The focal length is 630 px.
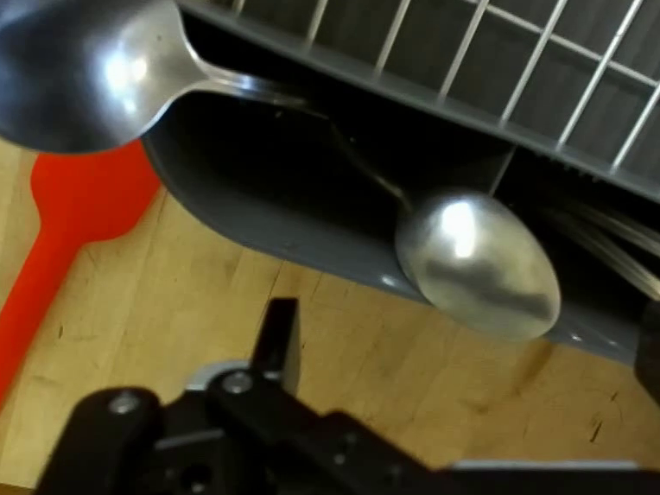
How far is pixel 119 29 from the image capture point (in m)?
0.13

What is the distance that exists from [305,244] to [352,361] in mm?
213

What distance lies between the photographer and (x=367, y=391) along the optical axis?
39.4 cm

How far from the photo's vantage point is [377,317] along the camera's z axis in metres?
0.37

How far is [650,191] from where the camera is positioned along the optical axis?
0.603ft

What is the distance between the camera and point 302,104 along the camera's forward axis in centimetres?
19.3

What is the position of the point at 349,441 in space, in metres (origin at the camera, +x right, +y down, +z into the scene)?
(0.003, 0.028, 0.092)

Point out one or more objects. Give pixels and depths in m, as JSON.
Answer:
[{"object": "larger metal spoon", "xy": [70, 54], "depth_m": 0.121}, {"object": "silvery oval metal spoon", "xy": [481, 264], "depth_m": 0.169}]

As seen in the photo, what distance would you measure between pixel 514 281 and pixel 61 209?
0.785ft

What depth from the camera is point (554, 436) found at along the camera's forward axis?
16.62 inches

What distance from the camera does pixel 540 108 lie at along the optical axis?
0.28 m

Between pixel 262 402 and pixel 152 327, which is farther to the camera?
pixel 152 327

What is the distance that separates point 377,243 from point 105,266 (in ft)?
0.65

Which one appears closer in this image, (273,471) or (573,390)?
(273,471)

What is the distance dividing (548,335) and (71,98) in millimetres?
149

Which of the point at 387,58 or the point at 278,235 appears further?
the point at 387,58

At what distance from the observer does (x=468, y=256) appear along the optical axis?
17.0 cm

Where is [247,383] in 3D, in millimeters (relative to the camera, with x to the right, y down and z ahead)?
(-15, 25, 115)
